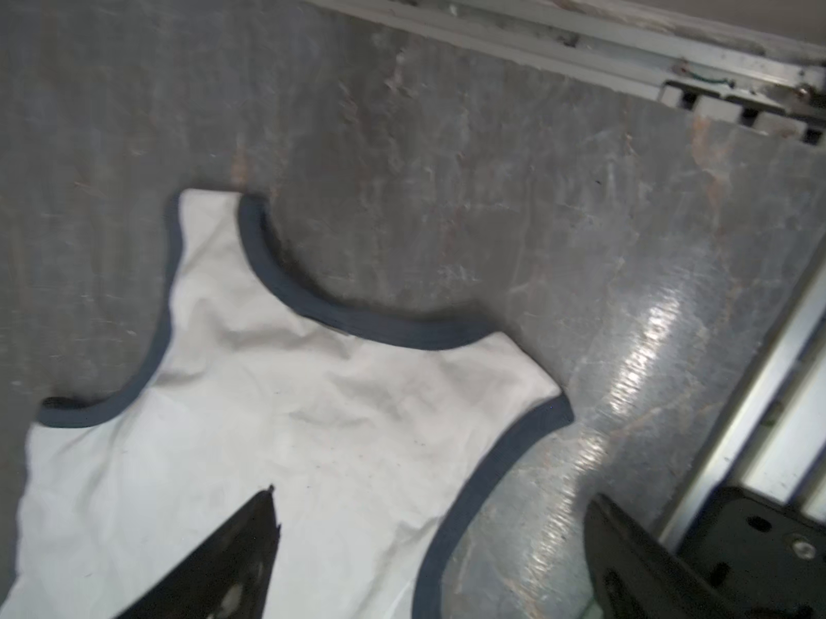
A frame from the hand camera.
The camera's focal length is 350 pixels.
finger-to-navy-edged strap at column 552, row 416 gap (cm):
13.2
